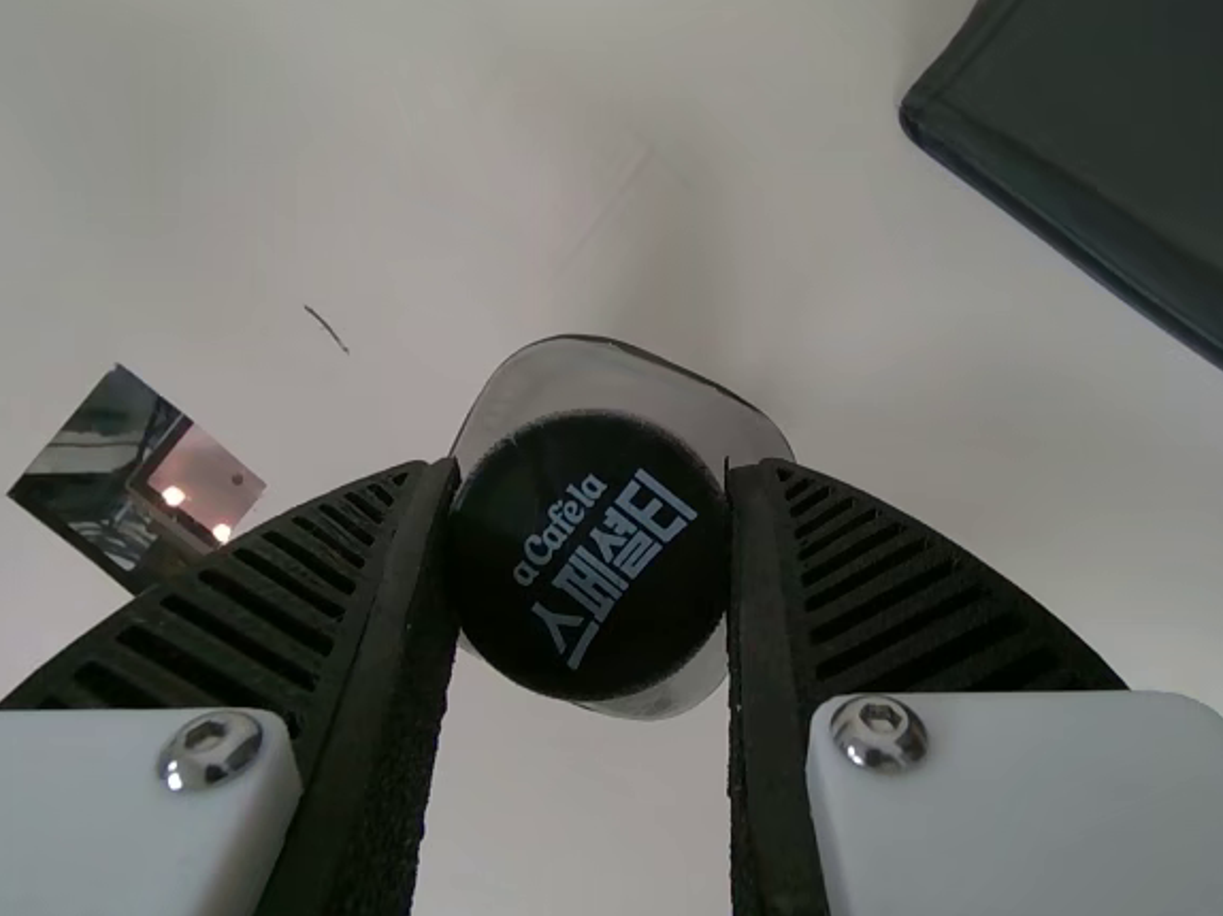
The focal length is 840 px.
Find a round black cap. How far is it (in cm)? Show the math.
Location: (591, 525)
Edges: (588, 414), (588, 699)
Apparent size = 699 − 414 = 285 px
Actual size ≈ 3.7 cm
Depth = focal length × actual size ÷ apparent size = 840 × 3.7 ÷ 285 = 10.9 cm
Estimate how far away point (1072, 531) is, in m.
0.296
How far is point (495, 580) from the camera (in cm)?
10.8
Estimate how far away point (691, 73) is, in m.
0.303
